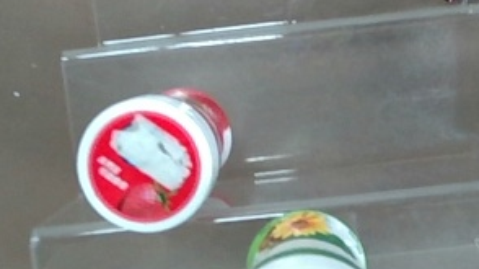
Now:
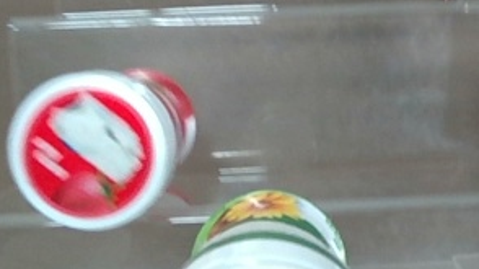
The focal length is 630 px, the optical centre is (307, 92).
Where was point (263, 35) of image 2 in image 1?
[286, 49]
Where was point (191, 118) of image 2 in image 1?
[227, 129]
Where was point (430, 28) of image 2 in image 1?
[437, 33]
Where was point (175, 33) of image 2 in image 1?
[207, 53]
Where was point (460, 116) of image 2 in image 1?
[469, 111]
